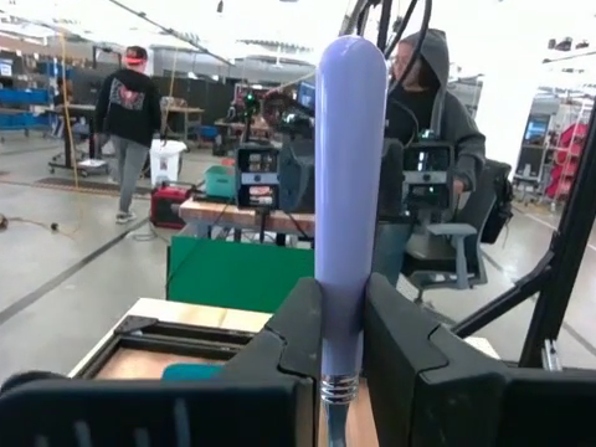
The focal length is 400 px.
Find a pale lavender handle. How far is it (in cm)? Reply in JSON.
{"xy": [353, 70], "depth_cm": 8.0}
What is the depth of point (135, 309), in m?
0.818
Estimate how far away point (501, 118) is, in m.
4.821
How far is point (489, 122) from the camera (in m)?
4.845
